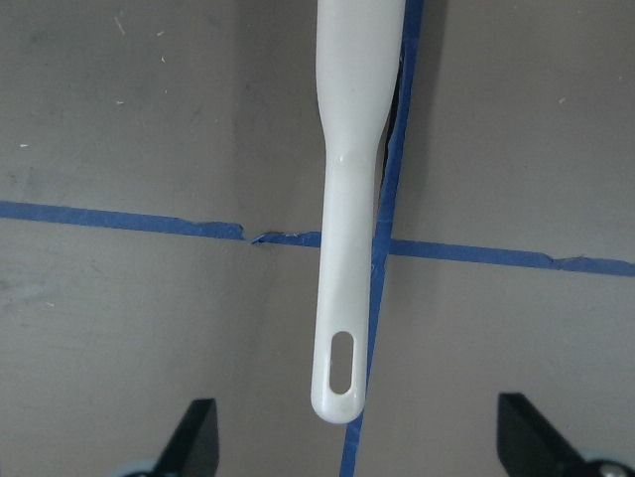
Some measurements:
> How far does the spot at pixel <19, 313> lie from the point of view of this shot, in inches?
~11.0in
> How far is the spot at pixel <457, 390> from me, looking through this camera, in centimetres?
~30.6cm
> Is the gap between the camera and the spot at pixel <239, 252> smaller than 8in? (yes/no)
No
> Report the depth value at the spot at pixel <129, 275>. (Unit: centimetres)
~27.8cm
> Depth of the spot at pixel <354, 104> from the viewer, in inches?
~8.1in
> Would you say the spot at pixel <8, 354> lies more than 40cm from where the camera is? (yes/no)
No
